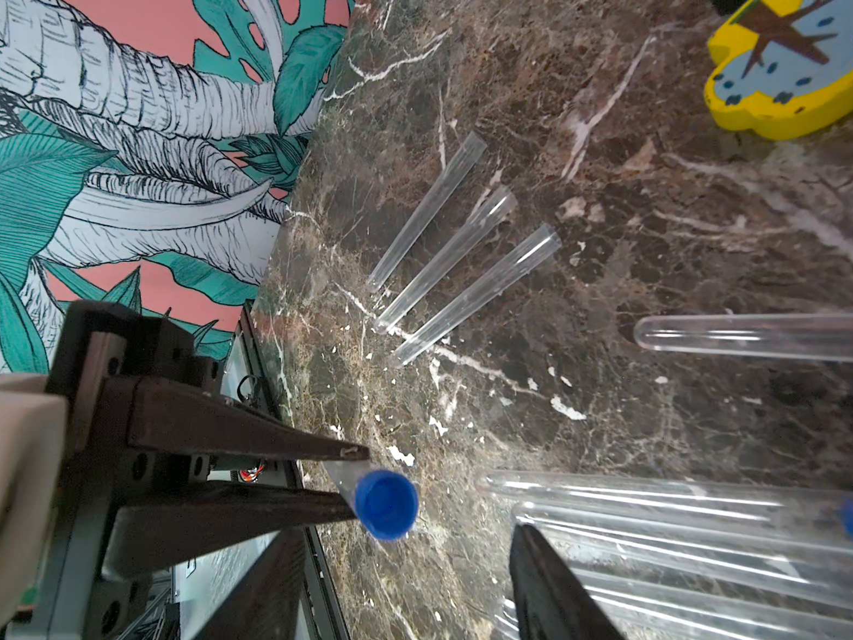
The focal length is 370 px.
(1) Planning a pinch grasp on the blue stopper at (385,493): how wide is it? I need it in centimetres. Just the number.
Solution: 1.7
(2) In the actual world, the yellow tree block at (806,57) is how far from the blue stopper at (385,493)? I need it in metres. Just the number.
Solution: 0.197
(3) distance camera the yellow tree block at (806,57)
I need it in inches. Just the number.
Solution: 5.0
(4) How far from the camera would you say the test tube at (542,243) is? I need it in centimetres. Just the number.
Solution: 20.3
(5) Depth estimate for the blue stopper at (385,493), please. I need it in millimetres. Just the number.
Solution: 98
